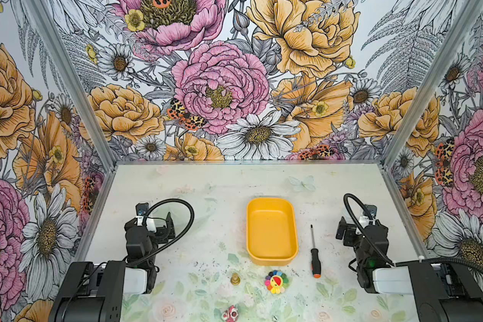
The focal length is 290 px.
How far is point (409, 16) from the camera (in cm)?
84.8
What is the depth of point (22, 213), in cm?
76.5
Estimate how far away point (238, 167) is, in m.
1.237
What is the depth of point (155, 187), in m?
1.159
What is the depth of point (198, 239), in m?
1.004
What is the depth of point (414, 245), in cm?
100.9
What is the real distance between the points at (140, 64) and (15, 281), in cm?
71.9
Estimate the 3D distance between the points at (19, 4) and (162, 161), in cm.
68.0
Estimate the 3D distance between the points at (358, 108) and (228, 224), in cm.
64.7
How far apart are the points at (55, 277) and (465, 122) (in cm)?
132.4
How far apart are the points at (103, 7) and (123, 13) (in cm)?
5.4
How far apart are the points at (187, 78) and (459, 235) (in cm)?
99.6
